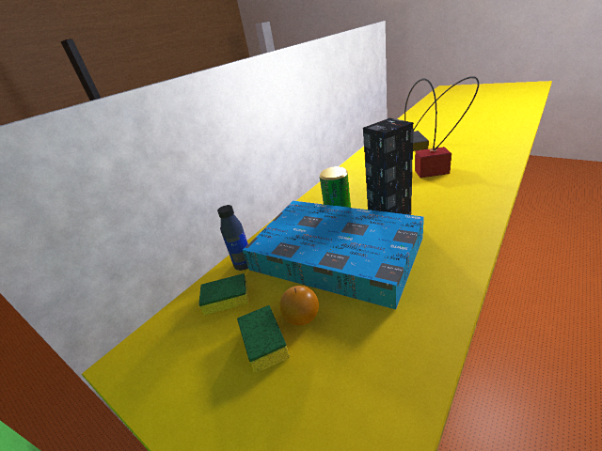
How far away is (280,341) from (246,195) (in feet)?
2.560

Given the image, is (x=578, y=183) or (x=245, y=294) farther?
(x=578, y=183)

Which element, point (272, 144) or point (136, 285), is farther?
point (272, 144)

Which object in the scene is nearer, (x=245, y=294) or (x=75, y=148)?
(x=245, y=294)

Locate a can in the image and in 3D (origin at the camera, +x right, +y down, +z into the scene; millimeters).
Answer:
(335, 187), at (77, -86, 714)

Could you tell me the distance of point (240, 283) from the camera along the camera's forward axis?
1.960 ft

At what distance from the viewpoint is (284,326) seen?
53.3cm

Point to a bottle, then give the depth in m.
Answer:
[233, 236], 0.632 m

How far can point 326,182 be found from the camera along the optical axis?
0.713 m

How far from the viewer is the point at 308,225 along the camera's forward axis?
0.682 m

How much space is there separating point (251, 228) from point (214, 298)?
0.668 meters

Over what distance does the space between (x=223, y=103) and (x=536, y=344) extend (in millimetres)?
1502

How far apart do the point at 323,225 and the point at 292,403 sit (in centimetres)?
35.1

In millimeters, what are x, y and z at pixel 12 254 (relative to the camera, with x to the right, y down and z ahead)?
(-603, 60, 662)

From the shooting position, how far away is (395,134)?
60.6cm

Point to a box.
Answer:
(388, 165)

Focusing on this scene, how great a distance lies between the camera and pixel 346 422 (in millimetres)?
393

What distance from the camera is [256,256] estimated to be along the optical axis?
24.98 inches

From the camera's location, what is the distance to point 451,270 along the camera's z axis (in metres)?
0.578

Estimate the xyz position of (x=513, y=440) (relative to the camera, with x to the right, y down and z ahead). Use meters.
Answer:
(0.686, 0.695, 1.023)
